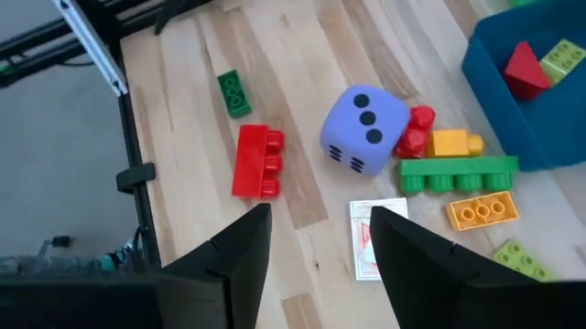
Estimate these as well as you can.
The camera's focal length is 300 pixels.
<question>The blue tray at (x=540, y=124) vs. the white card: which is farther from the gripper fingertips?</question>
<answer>blue tray</answer>
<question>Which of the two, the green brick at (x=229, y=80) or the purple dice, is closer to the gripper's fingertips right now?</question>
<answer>purple dice</answer>
